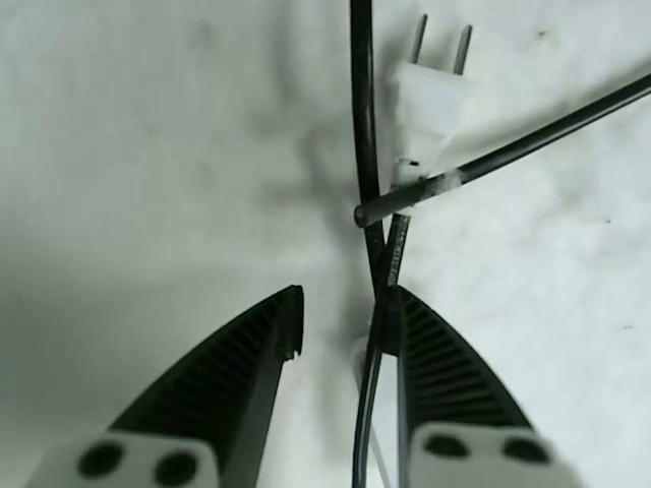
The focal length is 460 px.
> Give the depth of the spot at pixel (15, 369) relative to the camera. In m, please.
0.138
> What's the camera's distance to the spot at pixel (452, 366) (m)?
0.099
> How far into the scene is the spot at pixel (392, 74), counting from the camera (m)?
0.130
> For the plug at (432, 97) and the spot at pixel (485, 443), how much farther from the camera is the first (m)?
0.050
